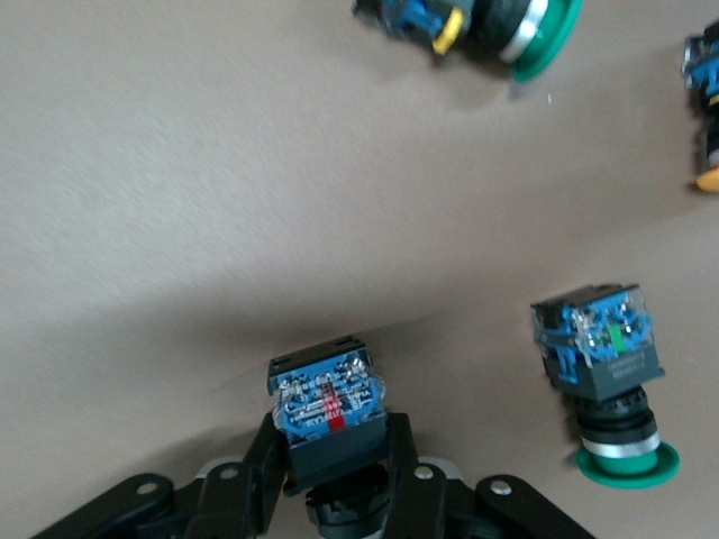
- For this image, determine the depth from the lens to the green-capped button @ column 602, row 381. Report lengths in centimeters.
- 16.8cm
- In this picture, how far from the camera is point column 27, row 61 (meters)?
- 0.140m
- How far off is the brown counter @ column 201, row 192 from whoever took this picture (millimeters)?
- 154mm
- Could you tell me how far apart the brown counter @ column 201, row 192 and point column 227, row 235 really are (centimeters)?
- 1.7cm
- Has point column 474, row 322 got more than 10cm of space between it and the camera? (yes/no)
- yes
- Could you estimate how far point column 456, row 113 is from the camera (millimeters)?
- 179mm
